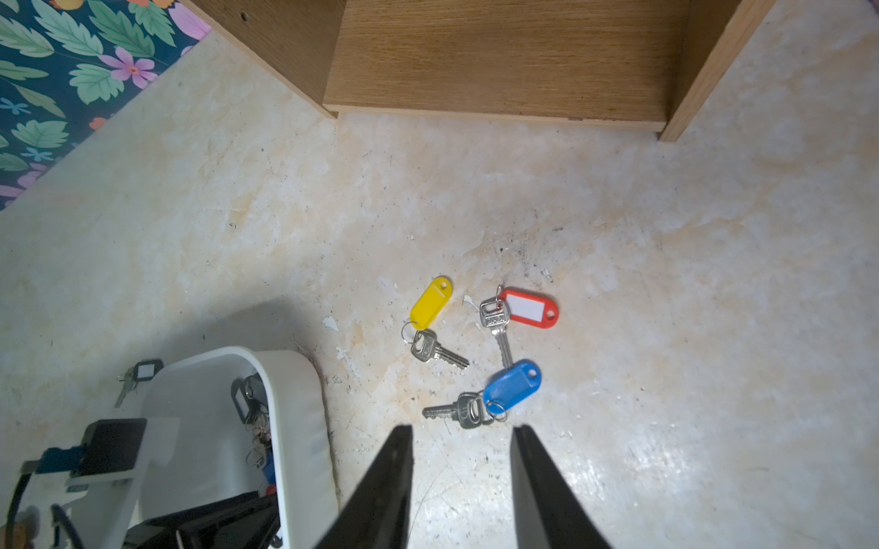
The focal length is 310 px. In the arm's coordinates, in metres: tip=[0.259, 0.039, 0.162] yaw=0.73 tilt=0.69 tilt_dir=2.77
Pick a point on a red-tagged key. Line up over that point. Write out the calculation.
Red-tagged key: at (532, 309)
Where the gripper would land: (518, 368)
Offset right in the picture ≈ 0.011 m
Offset up in the picture ≈ 0.042 m
Picture right, in the arm's axes = (cos(yaw), sin(yaw)) = (cos(0.73), sin(0.73)) = (0.745, 0.667)
Picture up, in the arm's axes = (-sin(yaw), cos(yaw)) = (-0.667, 0.745)
Move = offset right · picture right + offset up · picture up = 0.011 · (0.745, 0.667) + 0.042 · (-0.667, 0.745) = (-0.020, 0.039) m
Target = tip + move = (0.259, 0.039) + (-0.020, 0.039) = (0.239, 0.078) m
Length of the move = √((-0.020)² + 0.039²) = 0.044 m
Lined up before moving (within 0.02 m)? 0.044 ≥ 0.02, so no
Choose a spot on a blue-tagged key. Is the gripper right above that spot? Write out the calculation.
Blue-tagged key: at (517, 384)
Where the gripper would land: (518, 368)
Offset right in the picture ≈ -0.002 m
Offset up in the picture ≈ -0.011 m
Picture right, in the arm's axes = (cos(yaw), sin(yaw)) = (cos(0.73), sin(0.73)) = (0.745, 0.667)
Picture up, in the arm's axes = (-sin(yaw), cos(yaw)) = (-0.667, 0.745)
Move = offset right · picture right + offset up · picture up = -0.002 · (0.745, 0.667) + (-0.011) · (-0.667, 0.745) = (0.006, -0.010) m
Target = tip + move = (0.259, 0.039) + (0.006, -0.010) = (0.265, 0.029) m
Length of the move = √(0.006² + (-0.010)²) = 0.012 m
Lined up (within 0.02 m)? 0.012 < 0.02, so yes
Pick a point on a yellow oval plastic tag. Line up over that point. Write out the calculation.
Yellow oval plastic tag: at (435, 298)
Where the gripper would land: (518, 368)
Offset right in the picture ≈ -0.070 m
Offset up in the picture ≈ 0.051 m
Picture right, in the arm's axes = (cos(yaw), sin(yaw)) = (cos(0.73), sin(0.73)) = (0.745, 0.667)
Picture up, in the arm's axes = (-sin(yaw), cos(yaw)) = (-0.667, 0.745)
Move = offset right · picture right + offset up · picture up = -0.070 · (0.745, 0.667) + 0.051 · (-0.667, 0.745) = (-0.086, -0.009) m
Target = tip + move = (0.259, 0.039) + (-0.086, -0.009) = (0.173, 0.030) m
Length of the move = √((-0.086)² + (-0.009)²) = 0.086 m
Lined up before moving (within 0.02 m)? 0.086 ≥ 0.02, so no
